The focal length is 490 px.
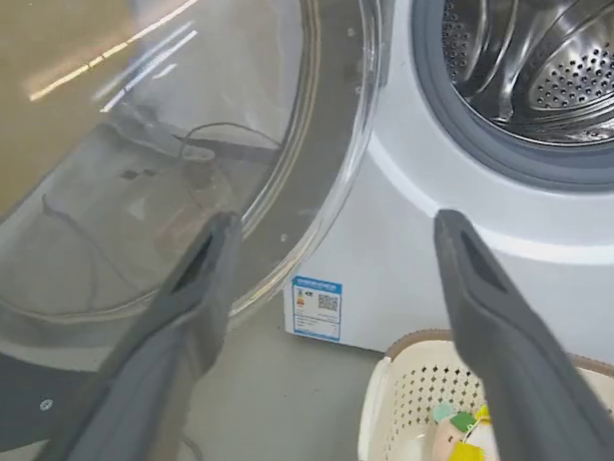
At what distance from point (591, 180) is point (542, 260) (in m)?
0.101

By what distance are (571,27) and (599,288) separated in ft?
1.397

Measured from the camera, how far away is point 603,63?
689 millimetres

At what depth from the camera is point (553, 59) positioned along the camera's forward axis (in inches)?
29.00

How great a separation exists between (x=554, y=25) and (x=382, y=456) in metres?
0.663

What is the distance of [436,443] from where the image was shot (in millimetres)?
561

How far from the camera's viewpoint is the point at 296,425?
2.099 feet

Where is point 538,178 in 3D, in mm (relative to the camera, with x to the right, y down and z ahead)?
(239, -53, 489)

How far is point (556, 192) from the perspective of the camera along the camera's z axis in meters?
0.492

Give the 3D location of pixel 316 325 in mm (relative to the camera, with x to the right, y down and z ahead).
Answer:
(11, 131, 691)

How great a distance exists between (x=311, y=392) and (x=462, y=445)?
0.728ft

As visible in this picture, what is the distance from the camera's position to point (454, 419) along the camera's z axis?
0.564m

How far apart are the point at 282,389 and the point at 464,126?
0.426 m

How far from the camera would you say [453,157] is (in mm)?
506

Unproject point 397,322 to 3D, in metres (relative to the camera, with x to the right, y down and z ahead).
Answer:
(0.116, 0.120, 0.640)

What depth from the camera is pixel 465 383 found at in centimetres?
57.9

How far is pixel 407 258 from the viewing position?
0.576 meters
